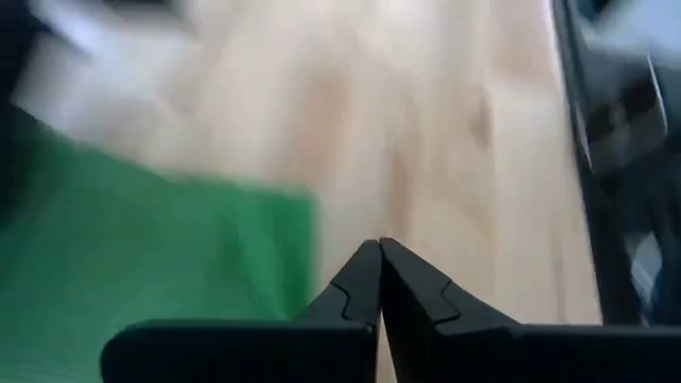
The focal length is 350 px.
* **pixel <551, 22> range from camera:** 262 millimeters
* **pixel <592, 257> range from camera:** 183 millimeters
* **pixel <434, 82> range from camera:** 224 millimeters
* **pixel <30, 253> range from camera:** 149 millimeters
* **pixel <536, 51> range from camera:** 247 millimeters
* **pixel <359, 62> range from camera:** 223 millimeters
